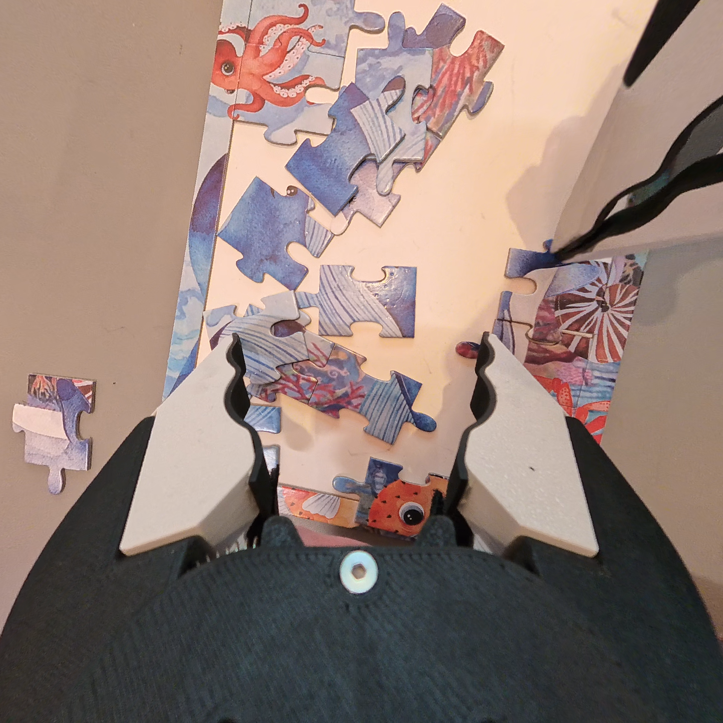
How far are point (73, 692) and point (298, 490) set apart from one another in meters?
0.117

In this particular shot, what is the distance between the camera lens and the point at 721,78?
7.2 centimetres

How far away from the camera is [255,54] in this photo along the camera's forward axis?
14.1cm

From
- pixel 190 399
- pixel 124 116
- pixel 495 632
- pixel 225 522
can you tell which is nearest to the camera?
pixel 495 632

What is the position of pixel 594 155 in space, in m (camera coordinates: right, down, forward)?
(0.078, -0.069, 0.102)

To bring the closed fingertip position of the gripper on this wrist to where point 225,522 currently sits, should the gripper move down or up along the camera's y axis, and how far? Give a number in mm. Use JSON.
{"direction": "down", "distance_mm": 49}

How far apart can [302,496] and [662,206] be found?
0.183 metres

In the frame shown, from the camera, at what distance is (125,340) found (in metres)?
0.152

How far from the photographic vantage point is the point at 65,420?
6.08 inches

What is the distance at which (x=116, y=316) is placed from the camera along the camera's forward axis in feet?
0.495

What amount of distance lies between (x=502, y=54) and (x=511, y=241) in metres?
0.084

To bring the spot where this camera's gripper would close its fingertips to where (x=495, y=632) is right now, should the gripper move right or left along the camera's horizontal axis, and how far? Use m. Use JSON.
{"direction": "right", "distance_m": 0.019}

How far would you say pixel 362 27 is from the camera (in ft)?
0.457

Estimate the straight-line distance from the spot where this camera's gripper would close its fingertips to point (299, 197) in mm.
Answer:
70

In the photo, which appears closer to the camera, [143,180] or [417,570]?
[417,570]

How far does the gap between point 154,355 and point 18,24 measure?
0.167m

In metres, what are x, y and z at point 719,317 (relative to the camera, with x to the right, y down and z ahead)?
(0.169, -0.021, 0.143)

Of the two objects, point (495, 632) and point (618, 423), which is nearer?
point (495, 632)

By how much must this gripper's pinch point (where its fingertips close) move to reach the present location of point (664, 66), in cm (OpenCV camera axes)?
(7.7, -5.9, -7.5)

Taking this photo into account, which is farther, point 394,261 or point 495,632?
point 394,261

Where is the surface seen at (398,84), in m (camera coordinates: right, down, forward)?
(0.017, -0.127, 0.139)

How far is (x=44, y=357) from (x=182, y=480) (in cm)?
15.0

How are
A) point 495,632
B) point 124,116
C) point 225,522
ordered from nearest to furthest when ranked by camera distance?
point 495,632 → point 225,522 → point 124,116

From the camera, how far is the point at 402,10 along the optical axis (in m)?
0.139

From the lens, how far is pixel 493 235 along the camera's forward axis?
14.5 cm

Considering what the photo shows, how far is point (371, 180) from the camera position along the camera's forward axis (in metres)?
0.144

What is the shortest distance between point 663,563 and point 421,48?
0.657 feet
